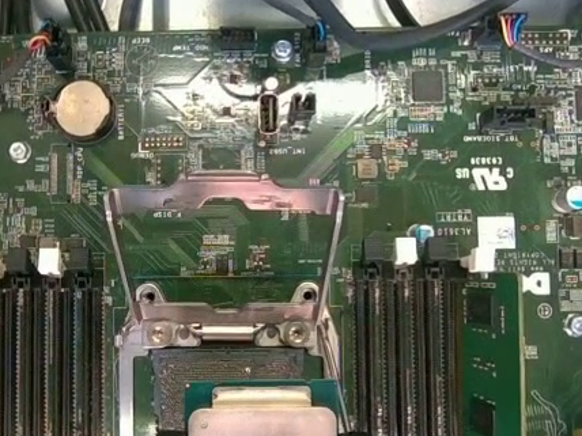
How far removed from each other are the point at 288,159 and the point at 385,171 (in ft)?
0.11

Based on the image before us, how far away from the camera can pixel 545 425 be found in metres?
0.19

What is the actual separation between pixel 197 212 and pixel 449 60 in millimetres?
105

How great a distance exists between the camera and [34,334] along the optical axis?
176mm

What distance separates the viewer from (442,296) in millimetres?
188

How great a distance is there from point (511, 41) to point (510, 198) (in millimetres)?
53

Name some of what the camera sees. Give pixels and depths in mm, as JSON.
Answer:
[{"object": "cover", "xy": [222, 193], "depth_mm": 189}]

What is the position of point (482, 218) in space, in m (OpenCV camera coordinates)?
(0.066, 0.000, 0.197)

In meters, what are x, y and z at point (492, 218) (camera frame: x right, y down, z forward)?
(0.070, 0.000, 0.197)

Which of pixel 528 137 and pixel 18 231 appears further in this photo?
pixel 528 137

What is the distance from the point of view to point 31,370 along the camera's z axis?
0.17 metres

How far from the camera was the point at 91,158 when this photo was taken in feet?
0.61

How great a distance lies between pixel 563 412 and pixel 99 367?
0.16m

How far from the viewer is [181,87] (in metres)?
0.19

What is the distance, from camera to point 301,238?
7.51 inches

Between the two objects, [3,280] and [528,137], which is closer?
[3,280]

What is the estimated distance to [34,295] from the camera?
0.18m
